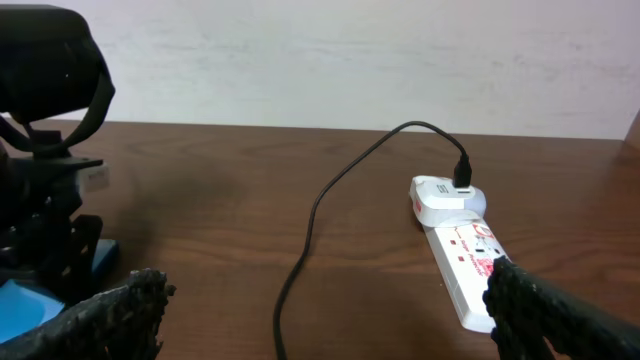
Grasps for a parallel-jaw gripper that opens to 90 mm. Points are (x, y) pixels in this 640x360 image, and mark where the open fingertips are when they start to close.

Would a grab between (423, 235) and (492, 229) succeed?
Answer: Yes

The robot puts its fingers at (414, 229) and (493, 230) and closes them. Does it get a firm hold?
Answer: Yes

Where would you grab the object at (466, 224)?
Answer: [[413, 229], [494, 228]]

